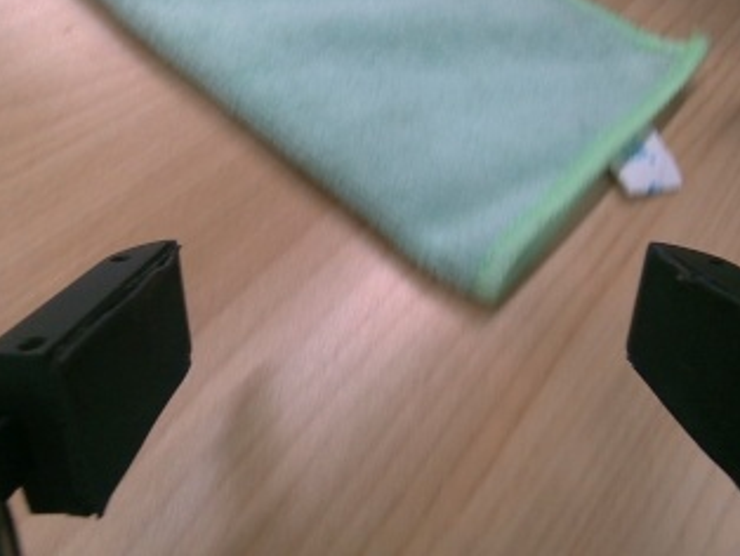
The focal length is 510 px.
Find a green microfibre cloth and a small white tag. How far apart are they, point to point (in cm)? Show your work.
Green microfibre cloth: at (456, 102), depth: about 15.4 cm
Small white tag: at (646, 170), depth: about 15.1 cm
Offset in the image plane: about 6.0 cm
Depth offset = 15.4 - 15.1 = 0.3 cm
Straight-line distance = sqrt(offset in the image plane^2 + depth offset^2) = sqrt(6.0^2 + 0.3^2) = 6.0 cm
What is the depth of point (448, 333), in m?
0.13
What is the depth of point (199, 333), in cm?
13.1
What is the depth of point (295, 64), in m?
0.16
